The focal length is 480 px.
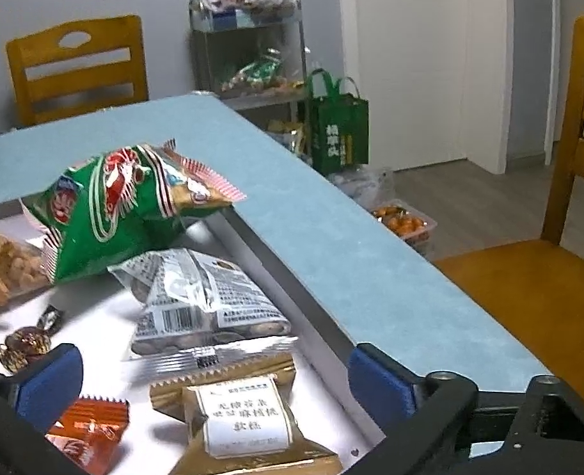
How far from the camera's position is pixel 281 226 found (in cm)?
33.5

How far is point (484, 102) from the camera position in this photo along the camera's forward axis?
2.166m

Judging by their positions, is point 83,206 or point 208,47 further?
point 208,47

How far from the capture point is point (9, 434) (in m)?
0.062

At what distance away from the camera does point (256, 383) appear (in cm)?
16.4

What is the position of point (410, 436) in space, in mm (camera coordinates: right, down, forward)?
(20, 32, 72)

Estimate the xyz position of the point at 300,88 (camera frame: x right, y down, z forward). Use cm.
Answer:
(3.8, -48.5, 150.0)

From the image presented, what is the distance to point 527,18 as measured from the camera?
6.380 feet

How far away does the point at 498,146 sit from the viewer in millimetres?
2205

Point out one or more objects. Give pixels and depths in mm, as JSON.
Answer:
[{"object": "gold packet", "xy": [246, 428], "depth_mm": 145}, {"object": "shallow metal tray", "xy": [291, 290], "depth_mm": 216}]

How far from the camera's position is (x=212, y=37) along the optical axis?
1415 mm

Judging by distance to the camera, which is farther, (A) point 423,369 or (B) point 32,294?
(B) point 32,294

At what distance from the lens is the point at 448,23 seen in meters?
1.962

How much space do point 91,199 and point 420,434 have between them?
22.6 centimetres

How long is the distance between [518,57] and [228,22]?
151.6 centimetres

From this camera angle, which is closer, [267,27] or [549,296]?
[549,296]

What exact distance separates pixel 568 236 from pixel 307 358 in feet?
6.347

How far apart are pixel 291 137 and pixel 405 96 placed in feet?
2.372
